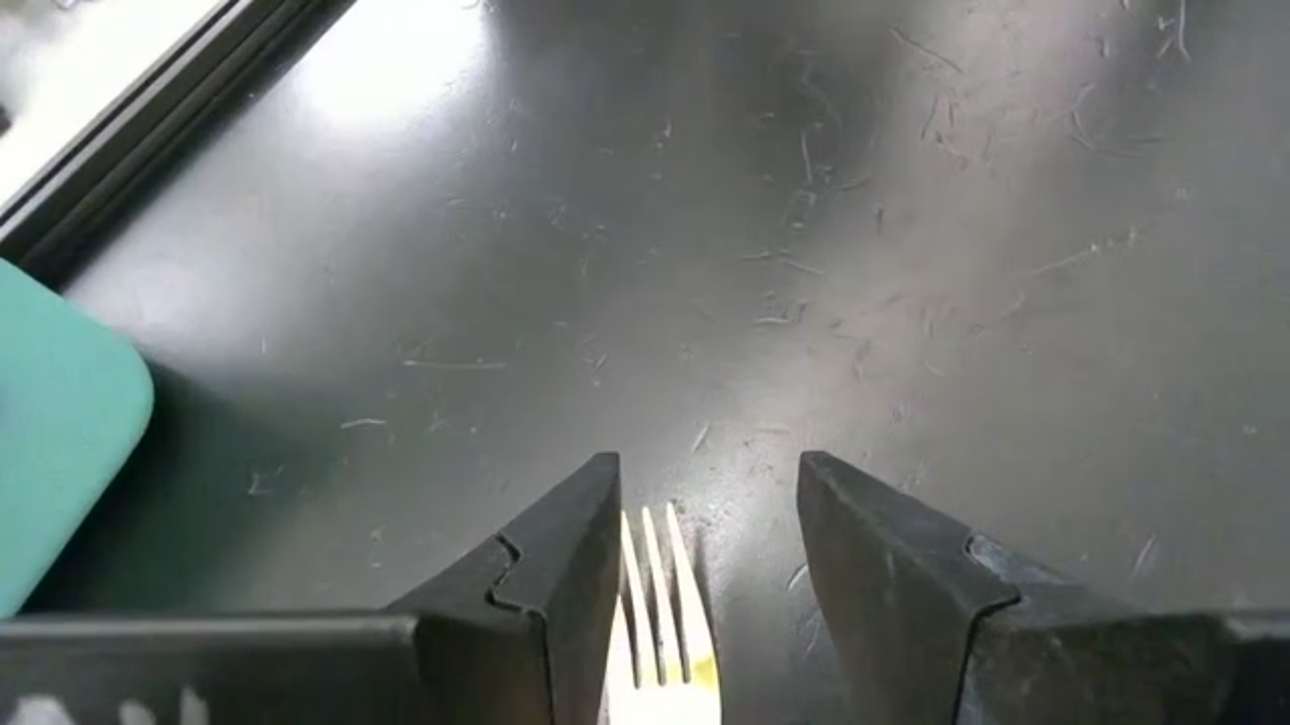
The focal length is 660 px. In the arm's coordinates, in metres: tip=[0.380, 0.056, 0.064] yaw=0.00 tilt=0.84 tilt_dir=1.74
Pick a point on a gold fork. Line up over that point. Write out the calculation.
Gold fork: pixel (662, 605)
Going straight down, the gripper lands at: (740, 560)
Error right in the image ≈ -0.021 m
Error up in the image ≈ -0.011 m
Image right, in the arm's axes = (cos(yaw), sin(yaw)) = (cos(0.00), sin(0.00)) = (1.000, 0.000)
Image up, in the arm's axes = (-sin(yaw), cos(yaw)) = (0.000, 1.000)
Move = error right * image right + error up * image up = -0.021 * (1.000, 0.000) + (-0.011) * (0.000, 1.000) = (-0.021, -0.011) m
Goal = tip + move = (0.380, 0.056) + (-0.021, -0.011) = (0.359, 0.045) m
Distance to move = sqrt((-0.021)^2 + (-0.011)^2) = 0.024 m
Lined up before the move (within 0.02 m)? 0.024 >= 0.02, so no
